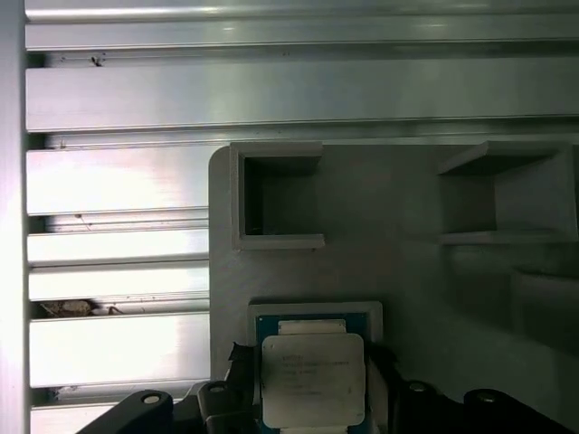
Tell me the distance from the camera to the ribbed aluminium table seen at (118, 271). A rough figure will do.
The ribbed aluminium table seen at (118, 271) sits about 168 mm away.
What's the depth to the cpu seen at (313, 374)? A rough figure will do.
Somewhere near 148 mm.
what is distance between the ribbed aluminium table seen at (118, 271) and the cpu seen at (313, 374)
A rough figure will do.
101 mm or so.
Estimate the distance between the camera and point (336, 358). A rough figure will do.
The depth is 148 mm.
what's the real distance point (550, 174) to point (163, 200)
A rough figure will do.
It comes to 163 mm.
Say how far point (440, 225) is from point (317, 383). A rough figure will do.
I get 90 mm.
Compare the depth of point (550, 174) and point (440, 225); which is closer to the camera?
Point (550, 174) is nearer.
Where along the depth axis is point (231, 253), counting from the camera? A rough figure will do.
Estimated at 163 mm.
